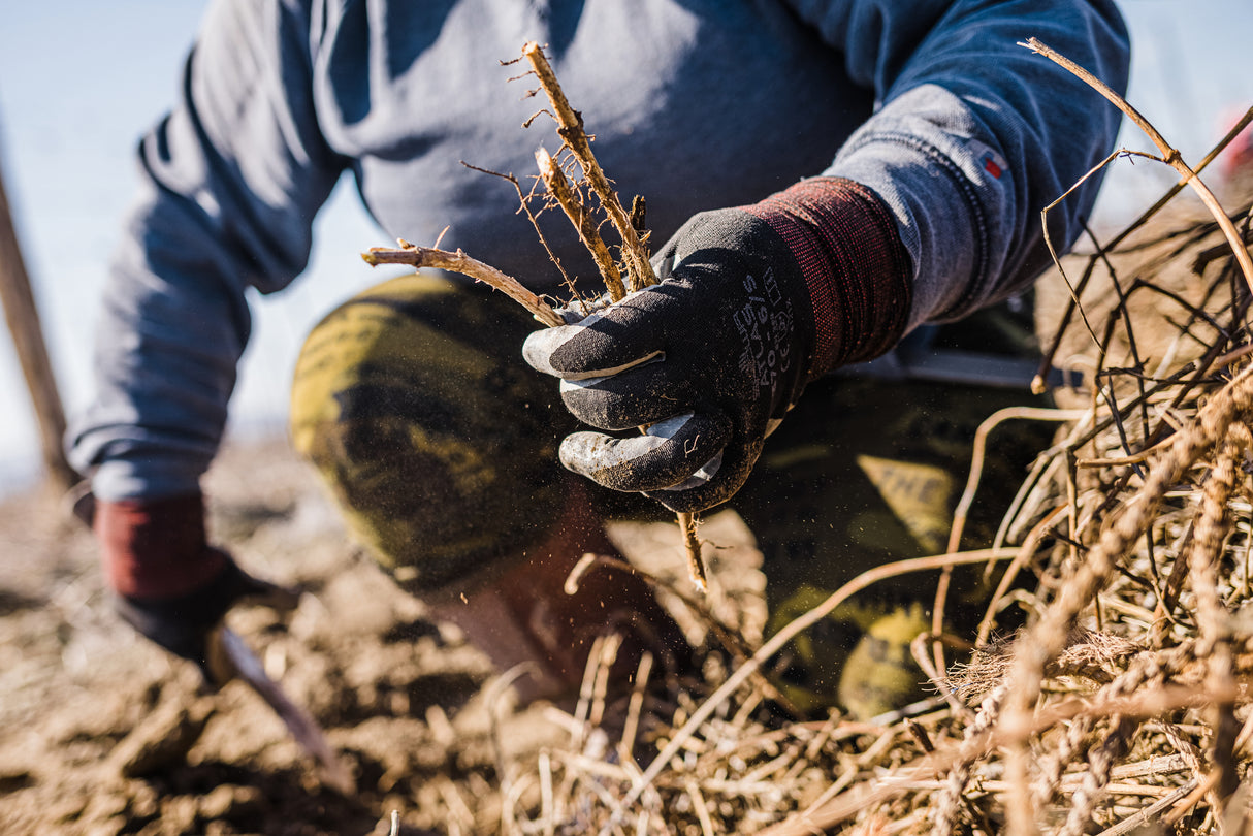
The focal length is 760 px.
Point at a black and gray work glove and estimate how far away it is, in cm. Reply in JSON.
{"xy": [726, 340], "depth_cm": 32.6}
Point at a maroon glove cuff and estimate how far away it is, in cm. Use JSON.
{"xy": [844, 267], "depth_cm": 35.9}
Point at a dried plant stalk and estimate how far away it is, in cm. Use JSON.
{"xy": [592, 169], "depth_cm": 30.3}
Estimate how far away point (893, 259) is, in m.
0.37
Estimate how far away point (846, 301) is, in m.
0.36
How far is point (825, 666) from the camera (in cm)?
48.6
